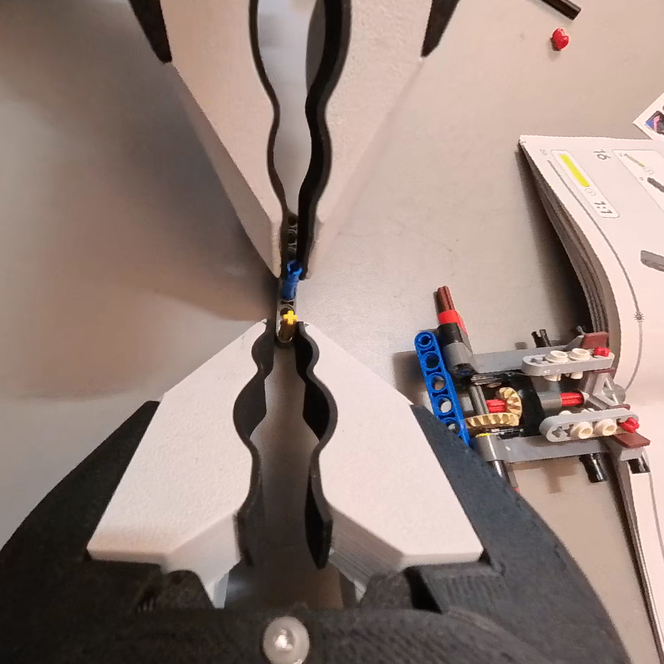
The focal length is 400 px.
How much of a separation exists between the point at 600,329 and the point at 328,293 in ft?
0.350

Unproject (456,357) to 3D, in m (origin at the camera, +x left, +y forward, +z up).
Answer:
(-0.041, 0.142, -0.010)

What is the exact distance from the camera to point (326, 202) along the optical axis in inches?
4.65

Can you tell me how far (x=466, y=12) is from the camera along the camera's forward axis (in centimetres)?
23.9

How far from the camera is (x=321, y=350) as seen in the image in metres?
0.115

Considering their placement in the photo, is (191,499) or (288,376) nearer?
(191,499)

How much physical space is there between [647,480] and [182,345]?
0.179 metres

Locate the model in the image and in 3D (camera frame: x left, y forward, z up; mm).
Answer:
[532, 402], at (-70, 152, -26)

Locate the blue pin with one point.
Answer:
(292,274)

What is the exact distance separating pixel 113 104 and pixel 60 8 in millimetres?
61

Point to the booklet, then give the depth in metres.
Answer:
[661, 350], 0.166 metres

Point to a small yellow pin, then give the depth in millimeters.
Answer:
(288,316), 142 millimeters

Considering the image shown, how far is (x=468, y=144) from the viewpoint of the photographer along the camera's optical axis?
0.680 feet

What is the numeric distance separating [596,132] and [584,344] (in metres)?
0.132

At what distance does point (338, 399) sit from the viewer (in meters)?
0.096

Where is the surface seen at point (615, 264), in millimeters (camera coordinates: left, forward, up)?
(-107, 171, 24)

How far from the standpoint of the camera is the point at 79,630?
0.154ft

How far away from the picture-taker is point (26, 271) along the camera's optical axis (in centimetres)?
14.1

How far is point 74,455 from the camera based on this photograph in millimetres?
124

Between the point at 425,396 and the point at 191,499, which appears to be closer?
the point at 191,499
